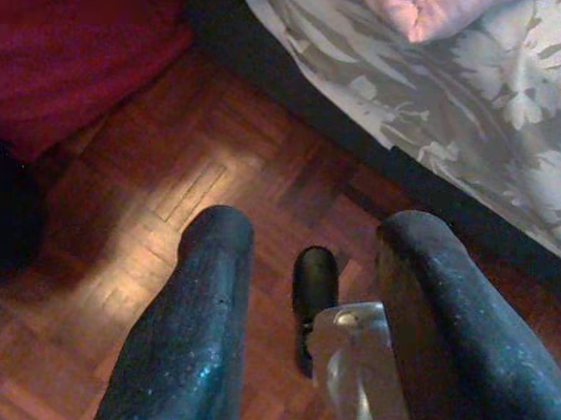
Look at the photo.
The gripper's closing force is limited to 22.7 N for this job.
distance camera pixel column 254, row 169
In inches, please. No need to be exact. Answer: 27 inches.
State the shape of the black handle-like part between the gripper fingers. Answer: It is elongated with a rounded end.
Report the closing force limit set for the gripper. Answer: 22.7 N
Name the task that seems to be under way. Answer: Picking up an item from the floor
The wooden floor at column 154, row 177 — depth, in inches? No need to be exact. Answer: 27 inches.
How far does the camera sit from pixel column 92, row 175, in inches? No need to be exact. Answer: 26 inches.
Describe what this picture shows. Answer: Two dark gripper fingers reach down toward a black-handled object with a shiny part on a parquet wooden floor, beside a bed or cushion with floral fabric.
